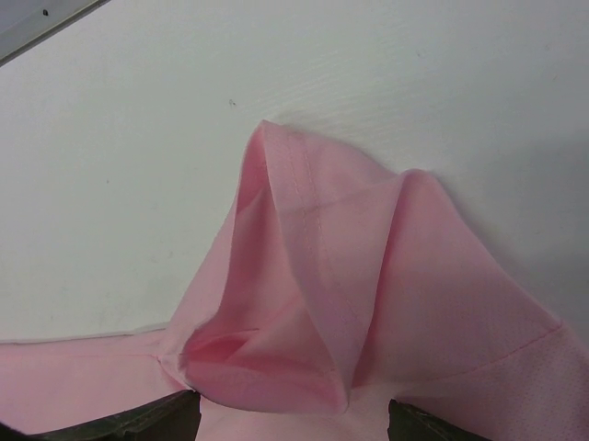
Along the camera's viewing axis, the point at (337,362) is 6 inches out.
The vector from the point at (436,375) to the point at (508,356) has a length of 1 inch.
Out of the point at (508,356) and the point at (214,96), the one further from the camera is the point at (214,96).
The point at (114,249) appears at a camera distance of 9 inches.
